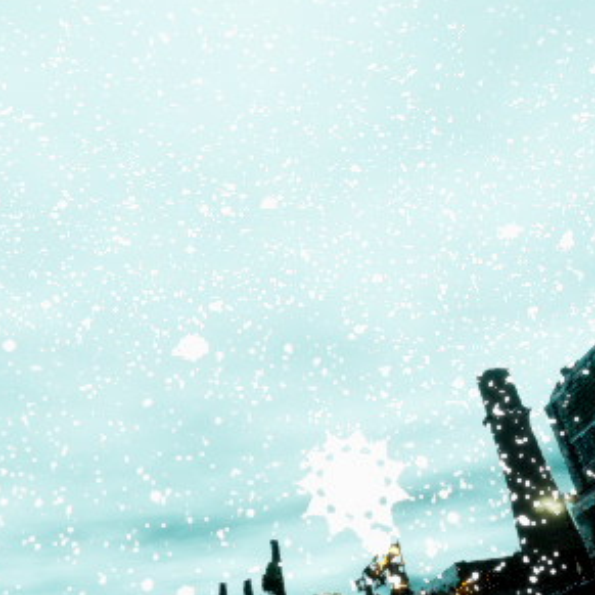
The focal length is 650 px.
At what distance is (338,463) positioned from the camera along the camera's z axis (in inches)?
48.7

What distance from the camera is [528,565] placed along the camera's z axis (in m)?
58.2

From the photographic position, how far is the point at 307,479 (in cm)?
123

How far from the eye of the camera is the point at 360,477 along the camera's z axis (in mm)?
1219

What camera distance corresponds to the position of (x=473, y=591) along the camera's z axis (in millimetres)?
50591

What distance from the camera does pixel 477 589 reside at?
2042 inches
